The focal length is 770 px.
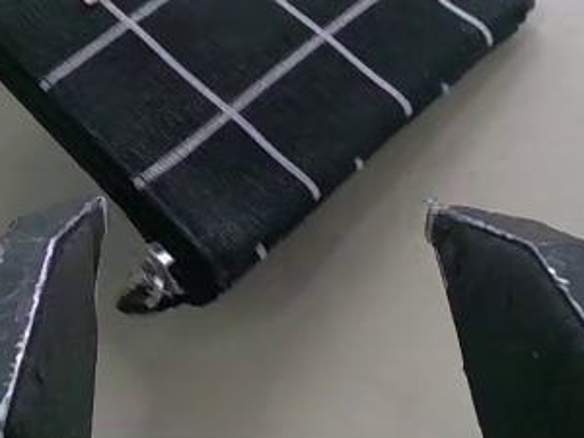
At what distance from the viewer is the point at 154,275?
0.589 feet

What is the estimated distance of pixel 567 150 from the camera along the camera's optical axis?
20.7cm

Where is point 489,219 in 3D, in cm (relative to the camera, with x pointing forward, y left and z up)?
(9.1, -2.2, 0.0)

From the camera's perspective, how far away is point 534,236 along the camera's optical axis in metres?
0.084

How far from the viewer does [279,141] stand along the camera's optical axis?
192 mm

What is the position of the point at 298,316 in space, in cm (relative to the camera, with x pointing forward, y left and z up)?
(19.4, -0.1, -2.4)

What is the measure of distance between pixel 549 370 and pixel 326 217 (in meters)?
0.133

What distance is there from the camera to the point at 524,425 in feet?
0.259

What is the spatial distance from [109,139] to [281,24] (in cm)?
6.1

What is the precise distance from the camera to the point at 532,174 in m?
0.205

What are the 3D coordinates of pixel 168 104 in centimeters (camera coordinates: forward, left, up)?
(19.5, 3.2, 3.0)

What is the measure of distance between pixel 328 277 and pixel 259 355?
26 mm

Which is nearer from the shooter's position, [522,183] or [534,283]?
[534,283]

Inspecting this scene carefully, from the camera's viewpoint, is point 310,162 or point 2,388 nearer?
point 2,388

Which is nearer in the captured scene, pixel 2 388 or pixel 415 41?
pixel 2 388

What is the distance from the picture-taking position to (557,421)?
74 mm

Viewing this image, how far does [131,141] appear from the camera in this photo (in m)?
0.187

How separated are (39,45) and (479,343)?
0.155 metres

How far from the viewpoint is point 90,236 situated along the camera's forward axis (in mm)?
83

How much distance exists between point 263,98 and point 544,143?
75mm

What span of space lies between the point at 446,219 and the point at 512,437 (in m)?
0.027
